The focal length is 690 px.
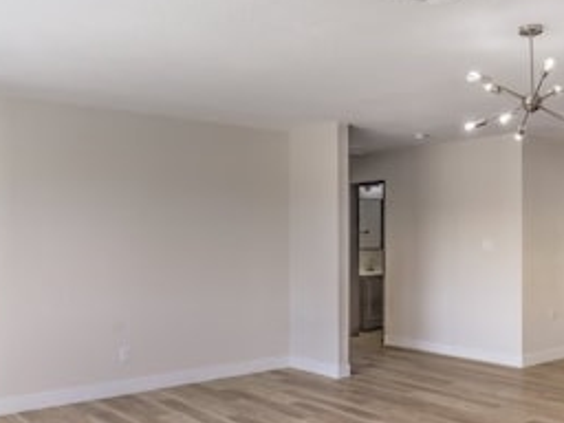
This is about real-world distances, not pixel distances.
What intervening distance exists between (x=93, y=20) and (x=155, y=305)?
137 inches

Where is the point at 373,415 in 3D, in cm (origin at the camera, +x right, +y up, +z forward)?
(74, -163, 542)

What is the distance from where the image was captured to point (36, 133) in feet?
20.3

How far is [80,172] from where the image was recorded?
6.41m

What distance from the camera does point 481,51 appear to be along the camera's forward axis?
160 inches

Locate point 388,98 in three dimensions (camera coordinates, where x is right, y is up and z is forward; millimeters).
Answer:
(895, 933, 5612)

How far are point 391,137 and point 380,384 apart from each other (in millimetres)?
2889

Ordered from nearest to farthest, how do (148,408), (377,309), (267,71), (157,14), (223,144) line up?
(157,14)
(267,71)
(148,408)
(223,144)
(377,309)

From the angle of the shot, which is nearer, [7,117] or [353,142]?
[7,117]

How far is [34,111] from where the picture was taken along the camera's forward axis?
6.20 metres

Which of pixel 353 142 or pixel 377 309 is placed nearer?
pixel 353 142

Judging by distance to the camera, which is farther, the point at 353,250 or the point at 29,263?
the point at 353,250

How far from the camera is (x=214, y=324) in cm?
711

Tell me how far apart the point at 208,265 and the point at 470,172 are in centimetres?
319

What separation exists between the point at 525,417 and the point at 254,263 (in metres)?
3.30

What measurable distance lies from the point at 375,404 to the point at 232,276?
7.17 feet

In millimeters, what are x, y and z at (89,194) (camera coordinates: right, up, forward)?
(-1656, 139, 6450)

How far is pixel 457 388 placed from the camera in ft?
20.5

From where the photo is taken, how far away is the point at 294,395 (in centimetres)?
622

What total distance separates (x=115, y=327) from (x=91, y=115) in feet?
6.26

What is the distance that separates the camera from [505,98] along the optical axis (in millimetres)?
5456

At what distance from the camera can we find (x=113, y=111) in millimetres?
6564

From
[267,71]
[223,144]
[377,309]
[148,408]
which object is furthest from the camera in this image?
[377,309]
